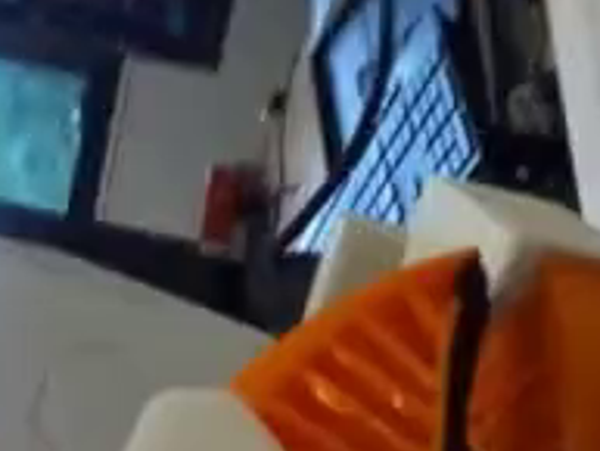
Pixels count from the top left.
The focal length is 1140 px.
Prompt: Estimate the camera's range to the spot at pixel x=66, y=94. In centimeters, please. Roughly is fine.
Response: Approximately 312 cm.

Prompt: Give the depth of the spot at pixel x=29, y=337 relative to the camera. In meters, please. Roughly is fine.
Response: 0.30 m from the camera.

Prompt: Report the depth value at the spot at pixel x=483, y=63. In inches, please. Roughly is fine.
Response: 29 in from the camera.

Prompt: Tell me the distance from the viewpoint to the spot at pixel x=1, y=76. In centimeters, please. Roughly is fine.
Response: Its depth is about 312 cm.

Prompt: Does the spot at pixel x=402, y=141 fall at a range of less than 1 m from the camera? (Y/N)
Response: Y

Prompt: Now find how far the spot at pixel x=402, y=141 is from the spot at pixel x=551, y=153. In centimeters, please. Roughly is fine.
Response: It's about 21 cm.

